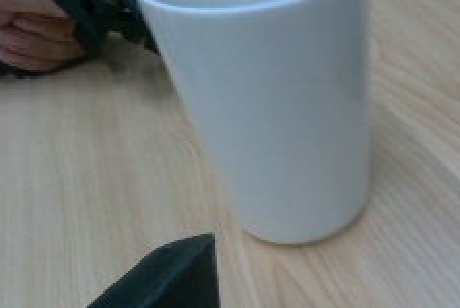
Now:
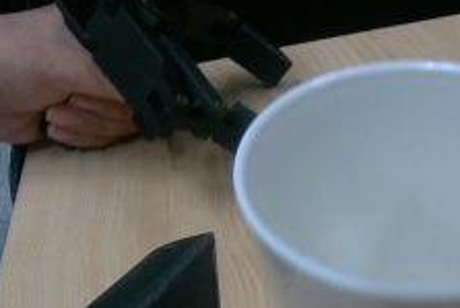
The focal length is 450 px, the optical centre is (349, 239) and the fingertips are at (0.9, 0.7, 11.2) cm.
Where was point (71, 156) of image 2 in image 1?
[23, 81]
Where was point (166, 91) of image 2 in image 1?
out of view
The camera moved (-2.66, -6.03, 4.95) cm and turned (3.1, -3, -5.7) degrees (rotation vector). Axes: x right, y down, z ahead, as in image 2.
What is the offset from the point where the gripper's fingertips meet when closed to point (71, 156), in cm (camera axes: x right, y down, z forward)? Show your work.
Same point in image 1: (23, 81)
Lens distortion: small
With the camera's turn undone = (23, 81) rotated by (-3.1, 3, 5.7) degrees = (78, 84)
Parallax in y = 84 - 156 = -72 px
Pixels from centre = 84 - 239 = -155 px
Depth = (focal length × move down - pixels from centre × move ahead) / parallax = (450 × (-6.03) - (-155) × 4.95) / (-72) = (-2713.5 - (-767.25)) / (-72) = -1946.25 / (-72) = 27.0 cm
Right of the camera ≈ -16.9 cm
Down from the camera ≈ -5.0 cm
Offset = (right, down, depth) - fingertips = (-16.9, -5.0, 27.0) - (0.9, 0.7, 11.2) = (-17.8, -5.7, 15.8) cm
Would the fingertips close on that exact spot? no
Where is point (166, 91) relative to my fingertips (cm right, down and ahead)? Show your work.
Same point in image 1: out of view, so can't triangulate
Estimated depth ≈ 19.2 cm
Right of the camera = (x - centre x) × depth / focal length = (166 - 349) × 19.2 / 450 = -7.8 cm
Down from the camera = (y - centre y) × depth / focal length = (91 - 239) × 19.2 / 450 = -6.3 cm
Offset = (right, down, depth) - fingertips = (-7.8, -6.3, 19.2) - (0.9, 0.7, 11.2) = (-8.7, -7.0, 8.0) cm
Would the fingertips close on that exact spot? no
